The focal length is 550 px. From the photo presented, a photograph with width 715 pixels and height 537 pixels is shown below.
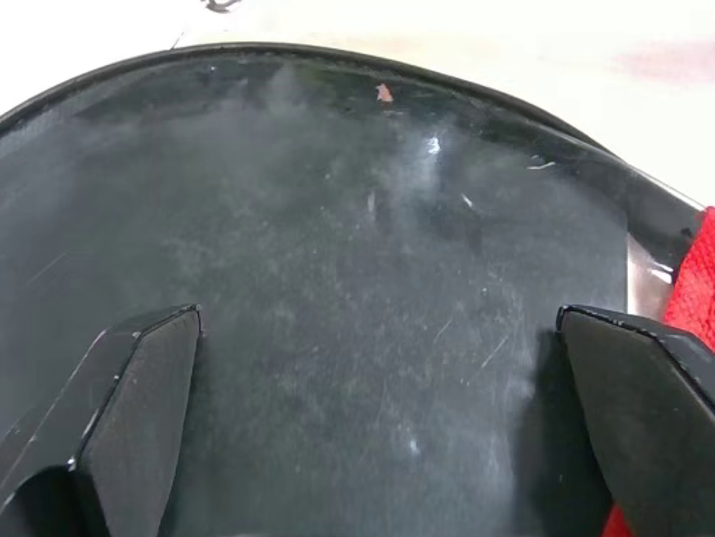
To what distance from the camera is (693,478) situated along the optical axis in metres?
0.07

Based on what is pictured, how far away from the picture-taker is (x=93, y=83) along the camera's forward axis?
155mm

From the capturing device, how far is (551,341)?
109mm

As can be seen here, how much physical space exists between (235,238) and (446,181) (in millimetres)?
53

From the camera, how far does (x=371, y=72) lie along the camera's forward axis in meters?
0.16

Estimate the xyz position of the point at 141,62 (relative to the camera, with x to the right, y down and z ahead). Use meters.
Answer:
(-0.064, -0.061, 0.159)

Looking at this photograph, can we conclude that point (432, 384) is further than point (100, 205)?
No

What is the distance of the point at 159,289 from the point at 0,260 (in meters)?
0.04

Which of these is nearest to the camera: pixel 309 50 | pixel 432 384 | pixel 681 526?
pixel 681 526

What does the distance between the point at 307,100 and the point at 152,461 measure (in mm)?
110

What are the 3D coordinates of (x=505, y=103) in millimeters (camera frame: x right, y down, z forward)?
(39, -44, 146)

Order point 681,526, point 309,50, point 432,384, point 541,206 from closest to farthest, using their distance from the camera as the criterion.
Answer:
point 681,526, point 432,384, point 541,206, point 309,50

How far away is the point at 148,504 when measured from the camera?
72 millimetres

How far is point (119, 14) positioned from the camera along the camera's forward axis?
0.21 m

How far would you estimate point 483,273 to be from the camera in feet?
0.39

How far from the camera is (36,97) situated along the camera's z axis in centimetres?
15.0

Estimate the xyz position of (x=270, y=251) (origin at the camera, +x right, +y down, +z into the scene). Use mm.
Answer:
(-20, -4, 124)

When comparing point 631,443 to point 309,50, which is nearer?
point 631,443

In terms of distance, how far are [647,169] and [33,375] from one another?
16.3 centimetres

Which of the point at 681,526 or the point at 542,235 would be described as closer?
the point at 681,526

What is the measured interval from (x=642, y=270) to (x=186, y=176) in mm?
109

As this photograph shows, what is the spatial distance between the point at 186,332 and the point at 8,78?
0.14 metres

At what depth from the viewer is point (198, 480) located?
9.2cm
